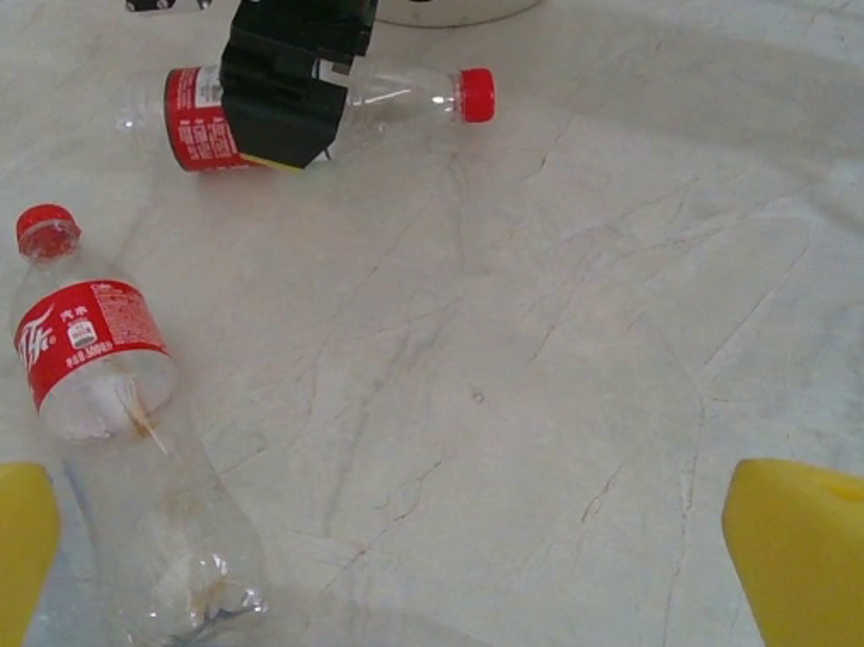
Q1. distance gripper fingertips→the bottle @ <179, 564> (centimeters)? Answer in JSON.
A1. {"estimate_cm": 23.5}

